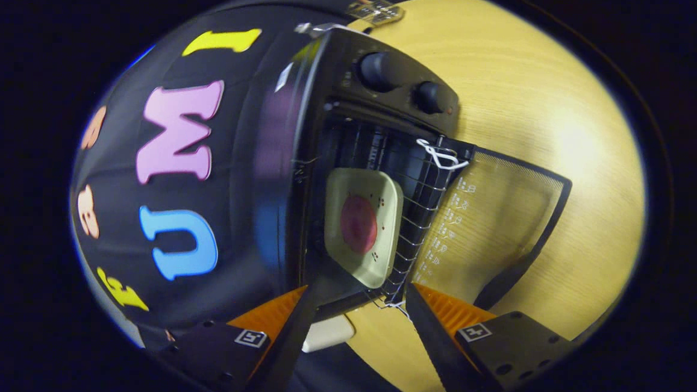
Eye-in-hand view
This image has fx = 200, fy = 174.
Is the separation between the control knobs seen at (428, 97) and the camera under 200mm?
Yes

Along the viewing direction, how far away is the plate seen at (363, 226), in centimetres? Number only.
24.9

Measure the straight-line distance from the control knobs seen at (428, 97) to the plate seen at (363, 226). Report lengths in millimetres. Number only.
187

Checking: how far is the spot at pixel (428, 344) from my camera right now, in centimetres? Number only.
7.4

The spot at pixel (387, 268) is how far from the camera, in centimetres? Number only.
21.7

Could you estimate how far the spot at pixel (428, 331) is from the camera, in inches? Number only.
3.1

